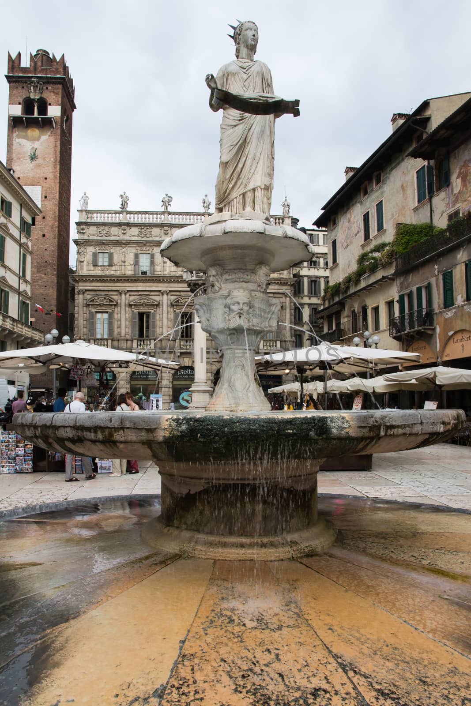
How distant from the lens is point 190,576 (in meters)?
3.25

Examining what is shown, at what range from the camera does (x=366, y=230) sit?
30.2 metres

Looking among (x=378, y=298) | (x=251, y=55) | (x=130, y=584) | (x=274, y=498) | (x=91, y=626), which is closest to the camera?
(x=91, y=626)

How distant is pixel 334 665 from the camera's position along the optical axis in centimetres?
226

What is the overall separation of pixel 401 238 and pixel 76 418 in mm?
23987

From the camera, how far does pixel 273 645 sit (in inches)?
95.4

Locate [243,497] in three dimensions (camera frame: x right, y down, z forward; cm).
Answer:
(5, 103, 374)

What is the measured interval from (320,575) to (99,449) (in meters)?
1.70

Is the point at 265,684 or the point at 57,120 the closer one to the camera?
the point at 265,684

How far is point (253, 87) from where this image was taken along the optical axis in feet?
21.1

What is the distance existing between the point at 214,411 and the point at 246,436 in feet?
8.15

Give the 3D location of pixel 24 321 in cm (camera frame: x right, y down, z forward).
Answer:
(-1467, -223, 3653)

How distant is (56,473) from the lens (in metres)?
11.2

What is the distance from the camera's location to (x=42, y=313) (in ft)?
139

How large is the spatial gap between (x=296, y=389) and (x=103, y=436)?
63.8 feet

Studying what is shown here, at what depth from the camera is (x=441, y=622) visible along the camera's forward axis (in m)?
2.65

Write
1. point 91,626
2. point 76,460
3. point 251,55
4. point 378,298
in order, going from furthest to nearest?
point 378,298
point 76,460
point 251,55
point 91,626

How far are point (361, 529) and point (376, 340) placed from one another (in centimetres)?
1318

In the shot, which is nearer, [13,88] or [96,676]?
[96,676]

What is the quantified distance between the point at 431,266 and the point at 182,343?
2391cm

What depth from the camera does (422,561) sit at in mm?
3586

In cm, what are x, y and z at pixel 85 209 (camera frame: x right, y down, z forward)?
(-1242, -1192, 4359)

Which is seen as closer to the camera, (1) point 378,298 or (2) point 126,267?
(1) point 378,298
